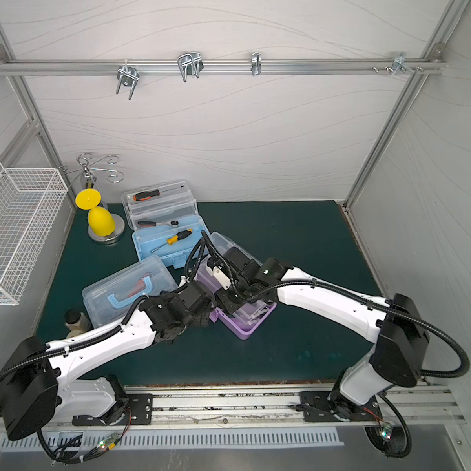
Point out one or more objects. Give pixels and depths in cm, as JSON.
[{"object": "orange black screwdriver in lid", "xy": [140, 196], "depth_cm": 104.1}, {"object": "aluminium crossbar rail", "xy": [219, 65], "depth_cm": 80.5}, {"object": "yellow cone on metal stand", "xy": [103, 226], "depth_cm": 96.4}, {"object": "wire hook rack", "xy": [89, 170], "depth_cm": 91.8}, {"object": "yellow handled screwdriver", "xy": [180, 235], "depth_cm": 109.0}, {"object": "right metal bracket hook", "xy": [399, 62], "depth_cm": 78.6}]
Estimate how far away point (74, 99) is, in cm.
91.2
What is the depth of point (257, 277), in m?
0.584
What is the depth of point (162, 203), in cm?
106.2
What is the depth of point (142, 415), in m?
0.735
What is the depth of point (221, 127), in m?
0.988
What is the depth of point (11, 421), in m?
0.409
